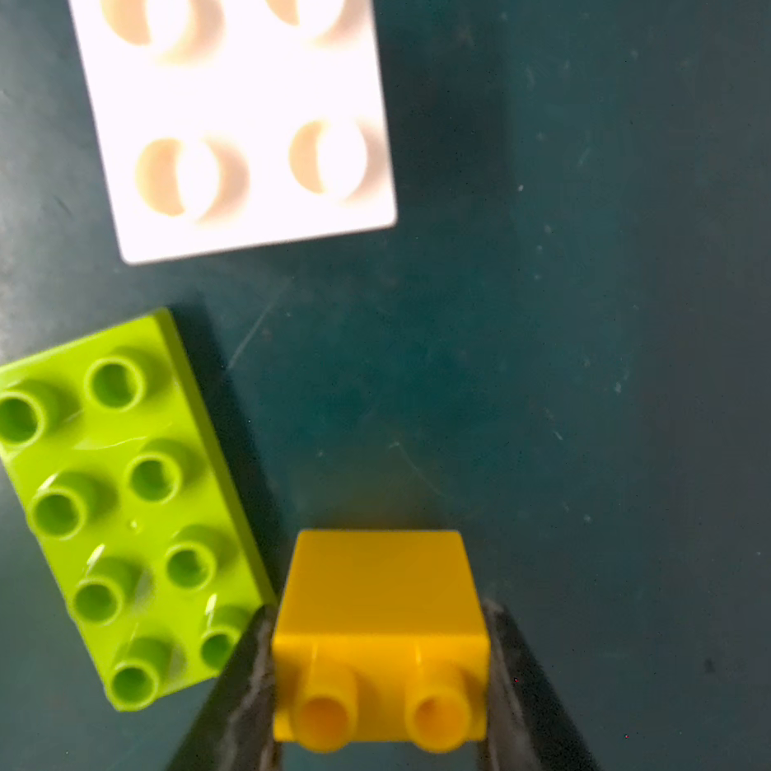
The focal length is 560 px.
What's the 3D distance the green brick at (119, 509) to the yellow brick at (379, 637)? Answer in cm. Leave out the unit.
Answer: 4.9
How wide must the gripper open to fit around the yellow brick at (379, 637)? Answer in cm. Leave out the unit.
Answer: 3.1
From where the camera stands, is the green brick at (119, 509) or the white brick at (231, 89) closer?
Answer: white brick
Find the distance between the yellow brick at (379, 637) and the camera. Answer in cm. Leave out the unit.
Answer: 7.9
